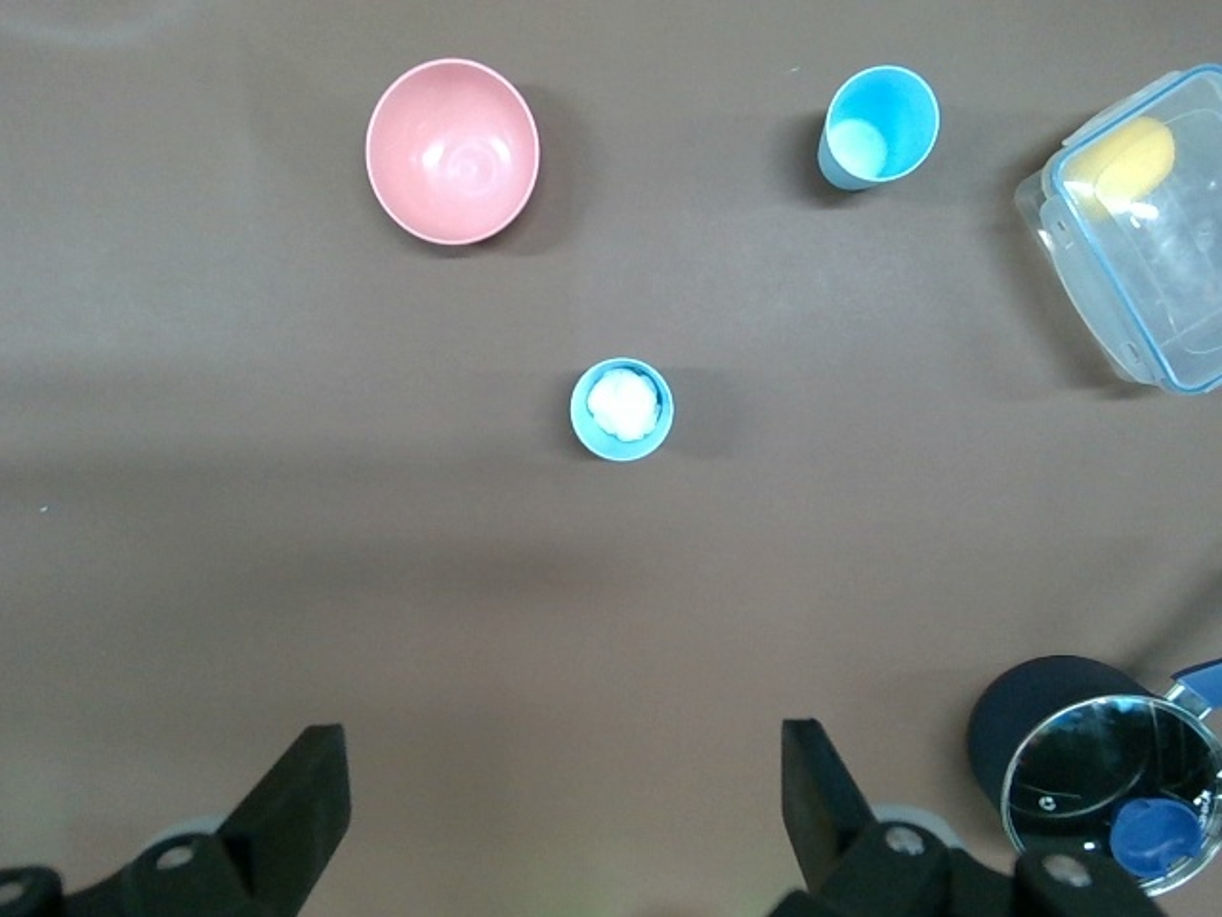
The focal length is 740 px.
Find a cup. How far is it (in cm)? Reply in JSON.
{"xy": [881, 128], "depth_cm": 56.6}
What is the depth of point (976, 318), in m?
0.590
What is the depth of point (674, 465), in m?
0.629
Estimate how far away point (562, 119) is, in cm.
59.1
